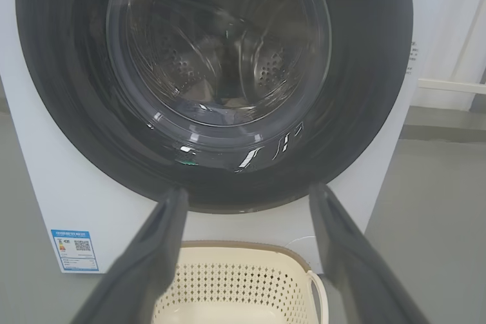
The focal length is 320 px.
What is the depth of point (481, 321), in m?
0.639
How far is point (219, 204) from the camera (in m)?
0.501
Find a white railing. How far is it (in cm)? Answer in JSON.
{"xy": [441, 79], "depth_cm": 152.5}
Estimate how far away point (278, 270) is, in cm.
57.7
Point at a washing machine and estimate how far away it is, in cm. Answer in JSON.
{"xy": [209, 37], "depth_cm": 44.7}
